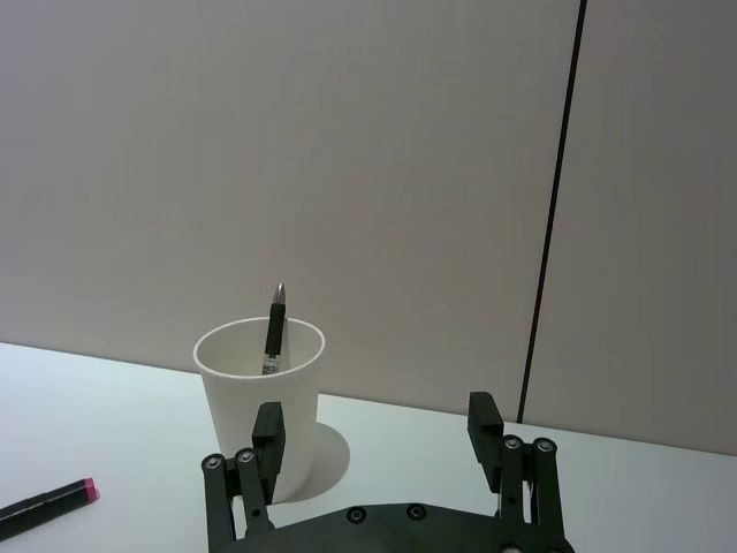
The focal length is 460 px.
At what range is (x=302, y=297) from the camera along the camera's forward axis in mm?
417

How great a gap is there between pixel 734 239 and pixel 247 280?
1.271ft

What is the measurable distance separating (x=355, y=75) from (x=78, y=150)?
0.884 feet

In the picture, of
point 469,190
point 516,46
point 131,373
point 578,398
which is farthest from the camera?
point 131,373

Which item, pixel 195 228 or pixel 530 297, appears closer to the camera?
pixel 530 297

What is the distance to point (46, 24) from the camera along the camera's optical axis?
14.98 inches

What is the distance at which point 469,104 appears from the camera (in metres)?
0.330

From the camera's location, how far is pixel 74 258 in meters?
0.458

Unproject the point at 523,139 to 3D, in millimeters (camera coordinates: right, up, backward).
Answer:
(115, 100, -329)

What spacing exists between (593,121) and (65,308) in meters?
0.530

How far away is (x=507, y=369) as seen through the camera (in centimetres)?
39.3

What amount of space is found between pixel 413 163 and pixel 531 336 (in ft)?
0.570

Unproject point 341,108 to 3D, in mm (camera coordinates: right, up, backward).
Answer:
(-19, 131, -352)

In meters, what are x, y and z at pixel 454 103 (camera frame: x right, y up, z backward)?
(0.065, 0.128, -0.332)

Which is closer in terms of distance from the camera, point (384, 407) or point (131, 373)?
point (384, 407)

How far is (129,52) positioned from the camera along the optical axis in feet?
1.225

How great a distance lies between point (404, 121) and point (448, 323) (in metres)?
0.170

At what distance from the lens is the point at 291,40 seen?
343mm

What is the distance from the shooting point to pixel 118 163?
41.1cm

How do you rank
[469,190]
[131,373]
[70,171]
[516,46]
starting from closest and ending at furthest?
[516,46] → [469,190] → [70,171] → [131,373]

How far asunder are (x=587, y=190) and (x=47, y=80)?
1.517ft

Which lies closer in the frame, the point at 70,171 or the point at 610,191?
the point at 610,191

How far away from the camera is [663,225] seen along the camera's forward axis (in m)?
0.326
